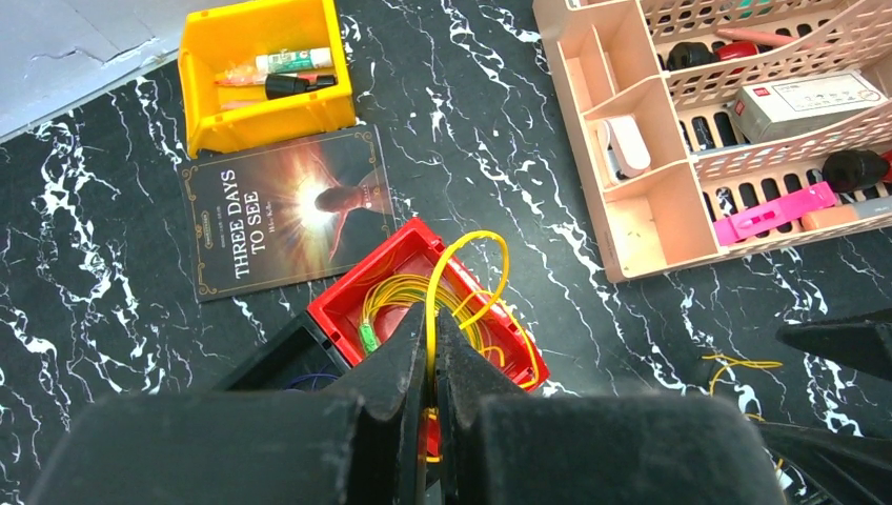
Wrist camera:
est. length of the book:
21cm.
estimated 3D distance, the yellow bin at (237, 32) to the book at (289, 207):
18cm.
distance camera to the yellow bin:
45cm.
breadth of the book:
14cm.
the book depth:
46cm.
